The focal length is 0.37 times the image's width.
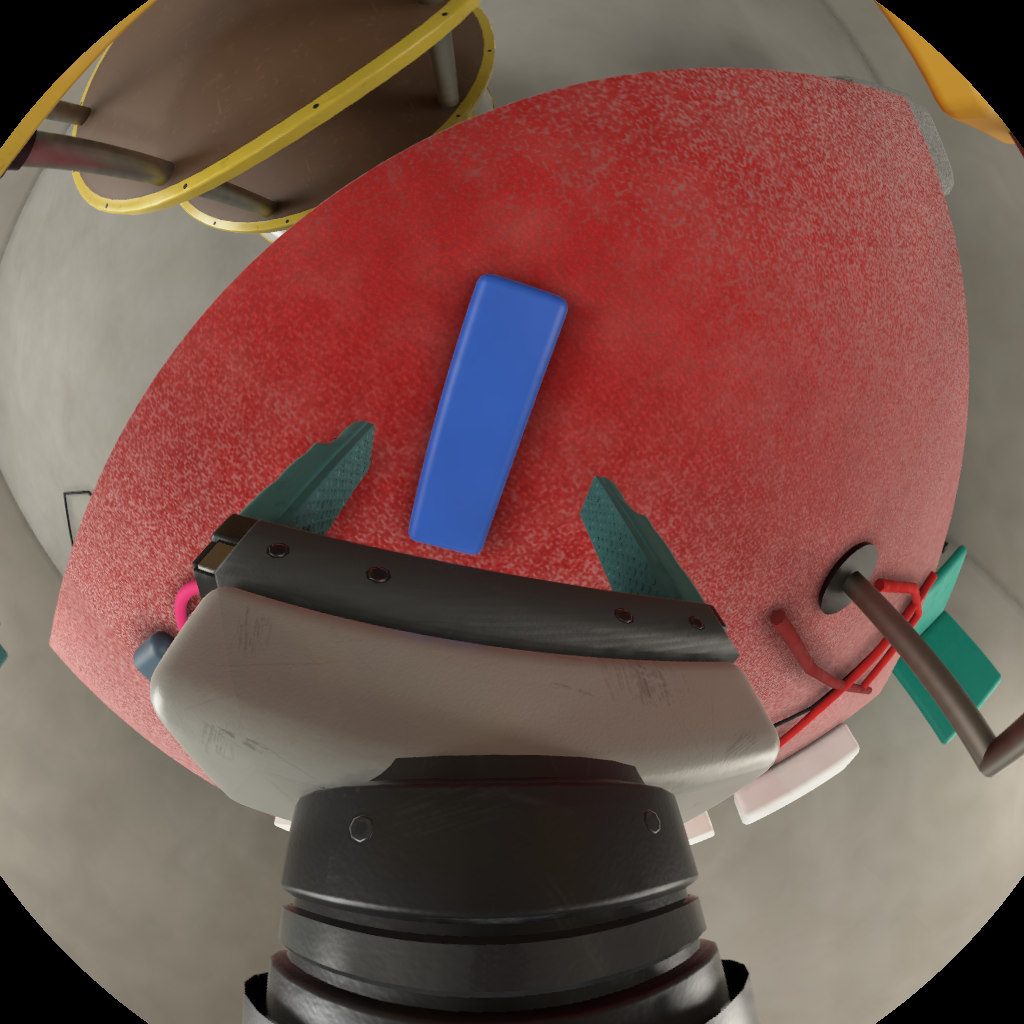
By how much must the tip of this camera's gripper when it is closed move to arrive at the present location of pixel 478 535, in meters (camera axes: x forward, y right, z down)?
(0.098, -0.011, 0.038)

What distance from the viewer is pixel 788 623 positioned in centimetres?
36.8

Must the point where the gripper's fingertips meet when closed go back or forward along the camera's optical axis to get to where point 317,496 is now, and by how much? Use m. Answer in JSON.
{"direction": "back", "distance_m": 0.077}

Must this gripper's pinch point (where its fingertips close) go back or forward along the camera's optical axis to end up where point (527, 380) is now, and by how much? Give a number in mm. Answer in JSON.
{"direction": "forward", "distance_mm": 45}

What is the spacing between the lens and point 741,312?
0.731 feet

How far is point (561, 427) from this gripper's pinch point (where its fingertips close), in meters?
0.101

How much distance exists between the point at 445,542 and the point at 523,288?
7.36 inches

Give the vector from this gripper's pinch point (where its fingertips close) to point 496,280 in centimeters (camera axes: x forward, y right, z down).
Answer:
(1.4, 0.5, -11.9)

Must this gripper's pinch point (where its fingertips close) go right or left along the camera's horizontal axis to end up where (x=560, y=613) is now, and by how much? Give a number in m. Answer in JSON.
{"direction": "right", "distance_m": 0.024}

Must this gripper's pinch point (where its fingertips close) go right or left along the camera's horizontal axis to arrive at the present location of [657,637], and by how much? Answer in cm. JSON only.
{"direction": "right", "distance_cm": 4.5}

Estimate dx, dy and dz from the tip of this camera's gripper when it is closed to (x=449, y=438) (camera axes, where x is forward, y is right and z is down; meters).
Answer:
(0.060, -0.027, -0.028)

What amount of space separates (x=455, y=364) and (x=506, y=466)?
3.04 inches

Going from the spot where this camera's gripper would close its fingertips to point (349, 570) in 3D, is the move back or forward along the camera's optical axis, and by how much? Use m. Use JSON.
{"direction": "back", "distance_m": 0.119}

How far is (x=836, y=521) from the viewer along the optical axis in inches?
12.90

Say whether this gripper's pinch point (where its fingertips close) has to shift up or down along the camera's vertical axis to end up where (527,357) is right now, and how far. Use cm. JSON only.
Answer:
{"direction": "up", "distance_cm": 7.6}

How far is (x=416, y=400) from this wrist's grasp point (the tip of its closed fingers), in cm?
9.7

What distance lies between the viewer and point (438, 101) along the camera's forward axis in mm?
292

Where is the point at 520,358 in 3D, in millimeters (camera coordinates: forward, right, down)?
(222, 5, -95)

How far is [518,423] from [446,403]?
4.9 centimetres

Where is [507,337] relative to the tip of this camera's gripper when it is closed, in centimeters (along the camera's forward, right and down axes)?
(3.1, 1.2, -8.7)
